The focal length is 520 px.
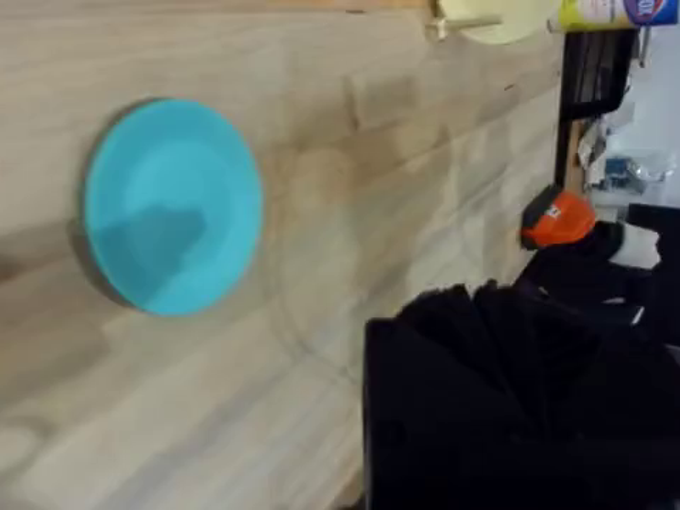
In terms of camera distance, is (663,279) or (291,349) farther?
(663,279)

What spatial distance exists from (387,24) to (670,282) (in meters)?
2.331

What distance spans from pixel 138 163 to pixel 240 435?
19.8 cm

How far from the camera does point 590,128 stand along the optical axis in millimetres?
2148

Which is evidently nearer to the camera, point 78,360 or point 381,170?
point 78,360

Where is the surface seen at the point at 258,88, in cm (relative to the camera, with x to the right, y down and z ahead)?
(-5.1, -10.5, 32.8)

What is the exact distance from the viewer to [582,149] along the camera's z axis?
6.963 ft

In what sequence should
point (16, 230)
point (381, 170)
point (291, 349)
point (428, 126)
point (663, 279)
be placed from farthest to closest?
point (663, 279) → point (428, 126) → point (381, 170) → point (291, 349) → point (16, 230)

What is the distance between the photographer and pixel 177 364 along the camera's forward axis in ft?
0.990

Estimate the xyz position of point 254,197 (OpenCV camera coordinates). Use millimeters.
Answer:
(-54, -36, 326)

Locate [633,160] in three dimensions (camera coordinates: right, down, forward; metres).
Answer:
(1.379, -0.441, 2.388)

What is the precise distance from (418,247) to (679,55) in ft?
7.574

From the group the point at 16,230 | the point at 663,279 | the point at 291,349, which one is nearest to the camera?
the point at 16,230

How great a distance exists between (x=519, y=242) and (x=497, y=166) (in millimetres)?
214

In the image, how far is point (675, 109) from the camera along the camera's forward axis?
2.268 metres

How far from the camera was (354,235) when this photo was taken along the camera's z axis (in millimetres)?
448

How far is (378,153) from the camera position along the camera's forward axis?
461 mm

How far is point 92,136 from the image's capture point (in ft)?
0.798

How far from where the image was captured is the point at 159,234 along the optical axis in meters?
0.276

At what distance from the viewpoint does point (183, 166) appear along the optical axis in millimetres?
283

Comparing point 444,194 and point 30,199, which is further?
point 444,194

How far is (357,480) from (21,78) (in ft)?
1.471

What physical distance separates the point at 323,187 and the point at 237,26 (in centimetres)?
13.3
